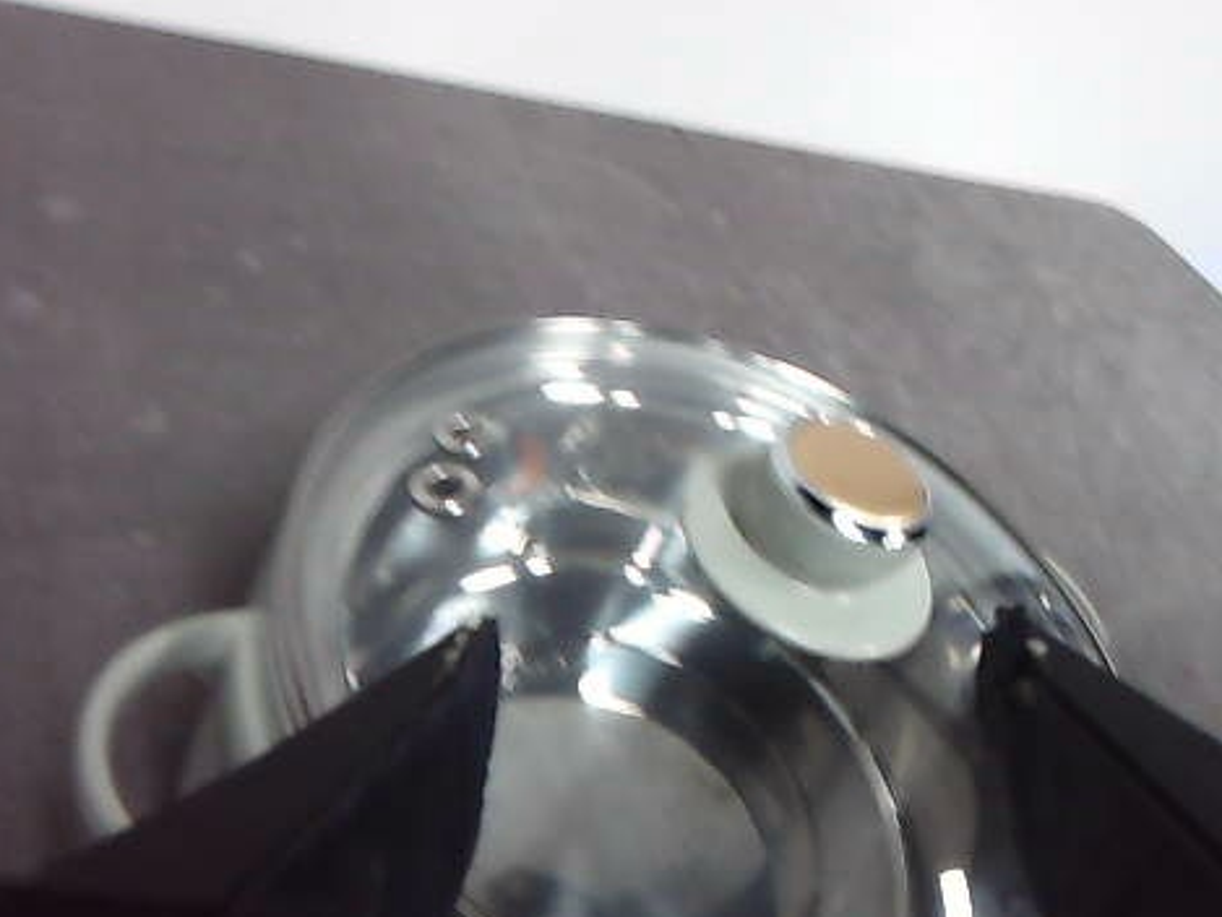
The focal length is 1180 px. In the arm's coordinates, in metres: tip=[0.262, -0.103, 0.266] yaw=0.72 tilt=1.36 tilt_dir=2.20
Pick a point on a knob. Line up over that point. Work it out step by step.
Knob: at (827, 527)
Going straight down, the gripper lands: below the picture
Error right in the picture ≈ 0.048 m
Error up in the picture ≈ 0.119 m
Picture right, in the arm's axes = (cos(yaw), sin(yaw)) = (cos(0.72), sin(0.72)) = (0.752, 0.659)
Picture up, in the arm's axes = (-sin(yaw), cos(yaw)) = (-0.659, 0.752)
Move = error right × picture right + error up × picture up = 0.048 × (0.752, 0.659) + 0.119 × (-0.659, 0.752) = (-0.042, 0.121) m
New position = tip + move = (0.262, -0.103) + (-0.042, 0.121) = (0.220, 0.018) m
Distance to move = √((-0.042)² + 0.121²) = 0.128 m
Lined up already (within 0.02 m)? 0.128 ≥ 0.02, so no
